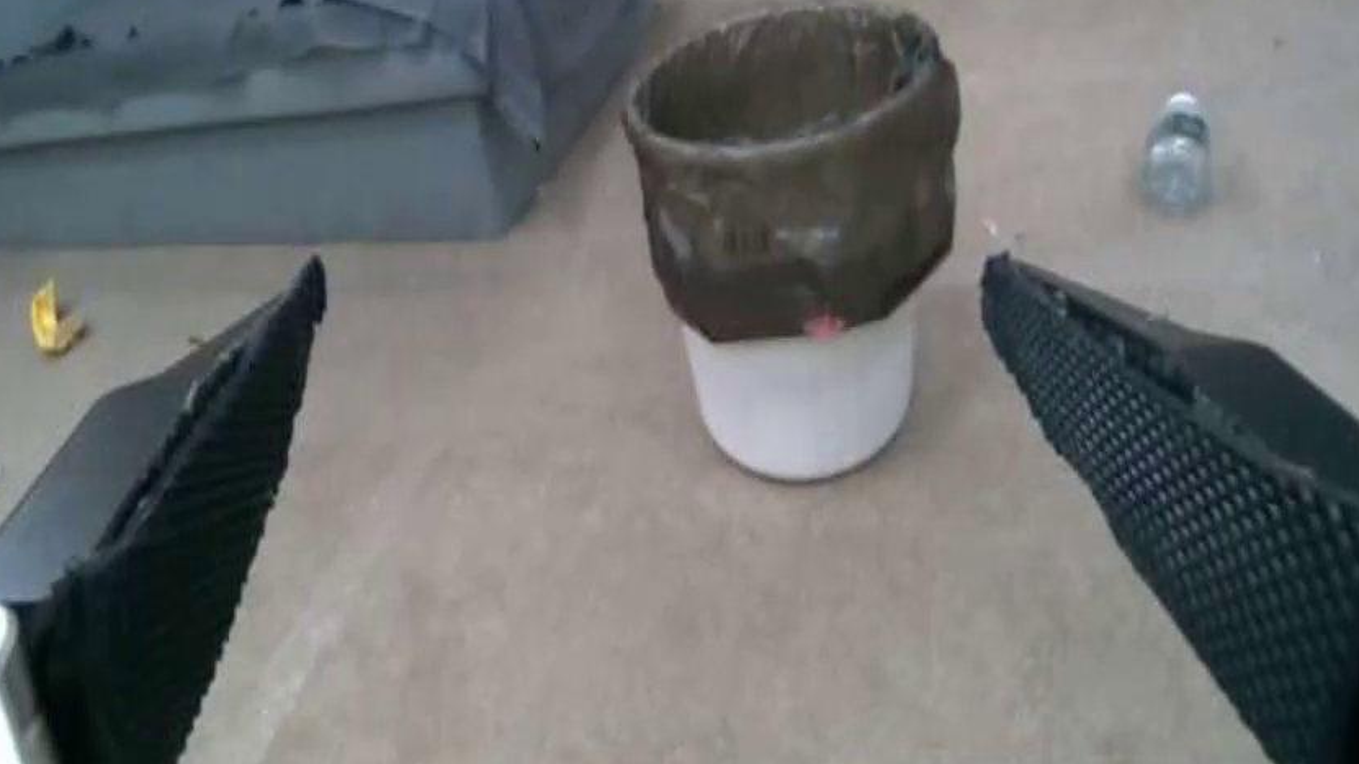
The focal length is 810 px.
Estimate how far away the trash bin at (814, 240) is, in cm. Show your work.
Actual size ≈ 23.0 cm
Endpoints: (656, 272), (954, 212)
Size in the image = √((954 − 656)² + (272 − 212)²) = 304 px
Depth = focal length × actual size ÷ size in the image = 810 × 23.0 ÷ 304 = 61.3 cm
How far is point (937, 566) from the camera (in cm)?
60.2
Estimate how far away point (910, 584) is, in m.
0.60
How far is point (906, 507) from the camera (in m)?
0.65
